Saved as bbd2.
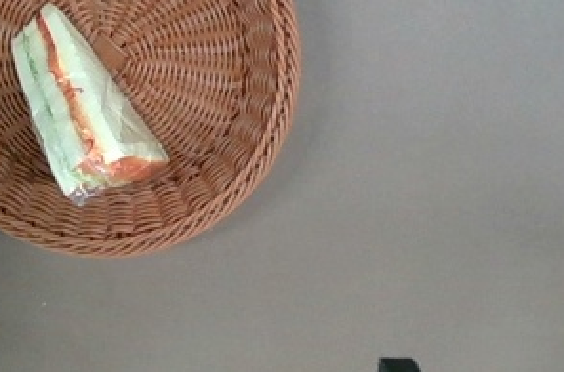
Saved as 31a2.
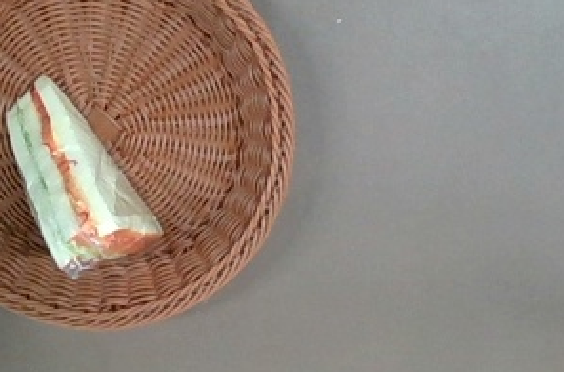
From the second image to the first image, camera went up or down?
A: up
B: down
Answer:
B
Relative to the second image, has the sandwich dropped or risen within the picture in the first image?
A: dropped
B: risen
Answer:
B
